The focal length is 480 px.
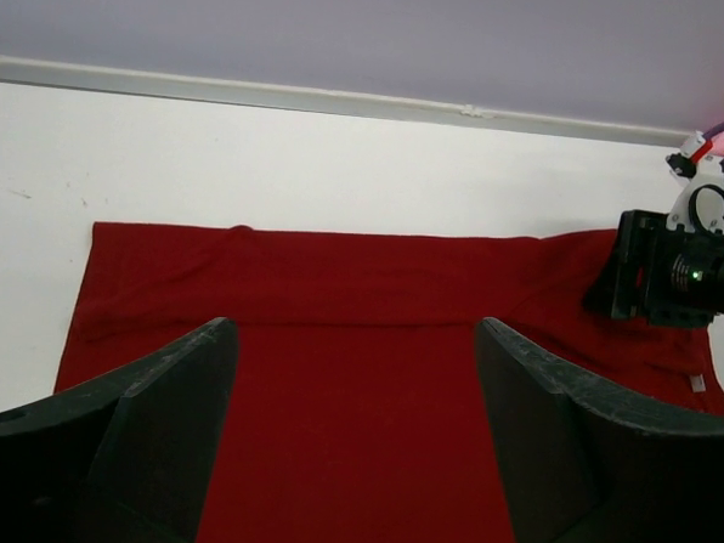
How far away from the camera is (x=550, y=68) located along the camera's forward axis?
535 millimetres

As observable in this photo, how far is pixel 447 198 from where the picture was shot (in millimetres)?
525

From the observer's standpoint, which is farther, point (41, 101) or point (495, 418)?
point (41, 101)

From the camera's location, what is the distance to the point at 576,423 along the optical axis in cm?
7.6

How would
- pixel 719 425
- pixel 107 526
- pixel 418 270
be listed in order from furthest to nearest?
pixel 418 270, pixel 107 526, pixel 719 425

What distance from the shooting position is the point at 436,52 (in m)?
0.514

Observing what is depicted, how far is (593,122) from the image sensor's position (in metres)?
0.612

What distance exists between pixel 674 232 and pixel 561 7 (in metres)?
0.248

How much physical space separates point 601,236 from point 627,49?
0.677 ft

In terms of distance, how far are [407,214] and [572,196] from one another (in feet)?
0.682

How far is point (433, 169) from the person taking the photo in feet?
1.763

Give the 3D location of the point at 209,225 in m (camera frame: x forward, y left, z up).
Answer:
(0.470, 0.149, 0.045)

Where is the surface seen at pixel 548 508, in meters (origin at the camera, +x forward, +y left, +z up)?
(0.089, -0.036, -0.046)

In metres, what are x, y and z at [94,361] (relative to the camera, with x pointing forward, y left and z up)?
(0.404, 0.226, -0.076)

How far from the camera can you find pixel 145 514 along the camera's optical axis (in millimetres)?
93

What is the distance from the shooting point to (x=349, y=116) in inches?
21.67

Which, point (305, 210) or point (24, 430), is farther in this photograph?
point (305, 210)

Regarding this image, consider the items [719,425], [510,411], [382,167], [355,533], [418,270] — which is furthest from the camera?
[382,167]

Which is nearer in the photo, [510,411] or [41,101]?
[510,411]

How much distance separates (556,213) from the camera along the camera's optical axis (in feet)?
1.775

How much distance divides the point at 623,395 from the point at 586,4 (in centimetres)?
50.4

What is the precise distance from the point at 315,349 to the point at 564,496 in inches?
14.24

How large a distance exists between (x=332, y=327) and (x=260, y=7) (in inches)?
12.51
